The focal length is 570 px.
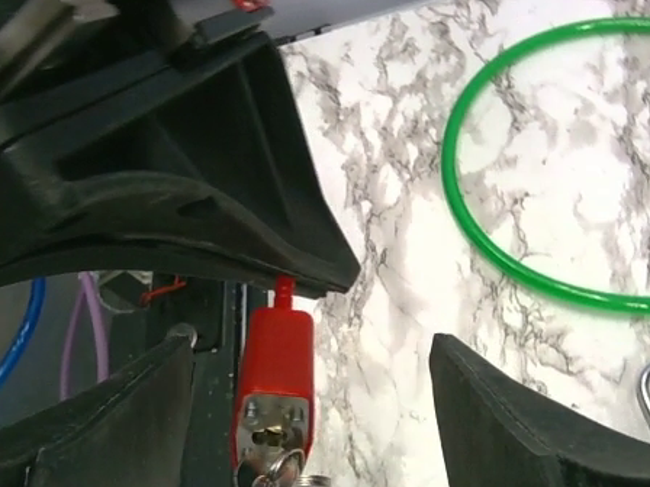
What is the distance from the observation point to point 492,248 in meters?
0.42

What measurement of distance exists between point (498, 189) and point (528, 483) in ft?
1.35

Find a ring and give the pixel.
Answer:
(280, 465)

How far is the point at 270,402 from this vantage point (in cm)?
12.5

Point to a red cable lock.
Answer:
(277,365)

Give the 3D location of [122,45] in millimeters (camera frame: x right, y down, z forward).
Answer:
(-40, -39, 113)

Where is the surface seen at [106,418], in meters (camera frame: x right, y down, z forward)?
(-0.035, 0.028, 0.091)

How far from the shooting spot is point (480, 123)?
0.49 metres

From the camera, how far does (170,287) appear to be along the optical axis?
0.51 m

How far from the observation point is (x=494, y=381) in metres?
0.10

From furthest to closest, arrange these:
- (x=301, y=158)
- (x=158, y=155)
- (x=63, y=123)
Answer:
(x=301, y=158)
(x=158, y=155)
(x=63, y=123)

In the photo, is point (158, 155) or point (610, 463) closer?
point (610, 463)

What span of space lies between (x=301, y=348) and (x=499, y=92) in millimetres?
431

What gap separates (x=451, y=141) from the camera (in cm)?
48.6

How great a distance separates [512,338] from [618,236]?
10.8 cm

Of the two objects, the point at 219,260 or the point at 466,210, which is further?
the point at 466,210

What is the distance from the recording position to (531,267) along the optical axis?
0.42m

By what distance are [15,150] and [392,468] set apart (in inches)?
14.00

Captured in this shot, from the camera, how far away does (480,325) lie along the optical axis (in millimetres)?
411
